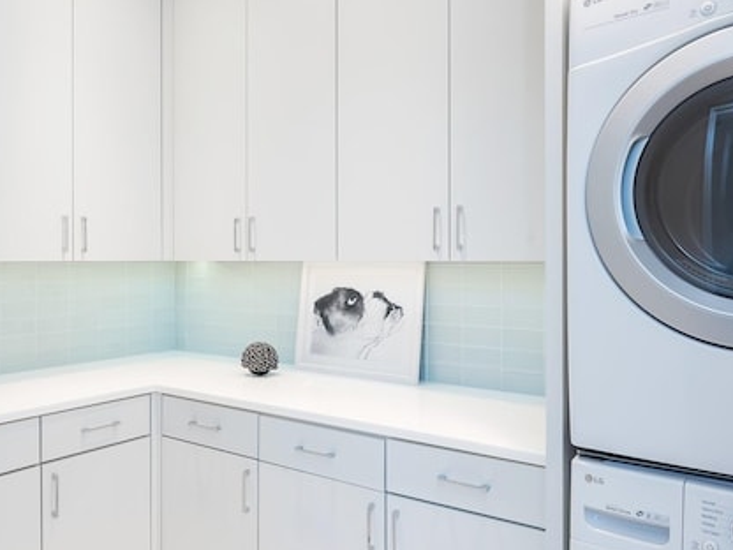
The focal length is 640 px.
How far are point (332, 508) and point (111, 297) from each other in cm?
155

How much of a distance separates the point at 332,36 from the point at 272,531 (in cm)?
170

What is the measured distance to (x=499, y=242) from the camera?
2000 mm

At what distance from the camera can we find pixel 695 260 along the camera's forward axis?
129cm

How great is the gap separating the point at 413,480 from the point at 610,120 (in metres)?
1.03

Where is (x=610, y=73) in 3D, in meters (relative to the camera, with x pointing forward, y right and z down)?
(1.34, 0.48, -0.40)

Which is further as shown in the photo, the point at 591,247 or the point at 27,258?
the point at 27,258

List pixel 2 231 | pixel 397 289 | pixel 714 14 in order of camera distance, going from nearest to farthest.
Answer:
pixel 714 14, pixel 2 231, pixel 397 289

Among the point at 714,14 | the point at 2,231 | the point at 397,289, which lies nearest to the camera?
the point at 714,14

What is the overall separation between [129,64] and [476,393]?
1.87 meters

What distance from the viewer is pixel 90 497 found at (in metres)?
2.05

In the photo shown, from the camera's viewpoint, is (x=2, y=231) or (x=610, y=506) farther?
(x=2, y=231)

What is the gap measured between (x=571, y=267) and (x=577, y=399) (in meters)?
0.28

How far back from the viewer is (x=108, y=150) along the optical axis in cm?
246

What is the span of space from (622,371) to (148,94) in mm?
2142

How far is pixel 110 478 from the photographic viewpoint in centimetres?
212

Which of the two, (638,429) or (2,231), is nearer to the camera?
(638,429)

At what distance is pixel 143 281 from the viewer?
299cm

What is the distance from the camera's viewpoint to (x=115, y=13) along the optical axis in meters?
2.47

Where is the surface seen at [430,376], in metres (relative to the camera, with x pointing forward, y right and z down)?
(2.43, 0.23, 0.38)

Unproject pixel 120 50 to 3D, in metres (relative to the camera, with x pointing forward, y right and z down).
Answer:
(2.50, -0.99, -0.91)

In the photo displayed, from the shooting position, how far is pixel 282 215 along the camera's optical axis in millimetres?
2422

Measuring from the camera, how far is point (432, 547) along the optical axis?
5.69ft
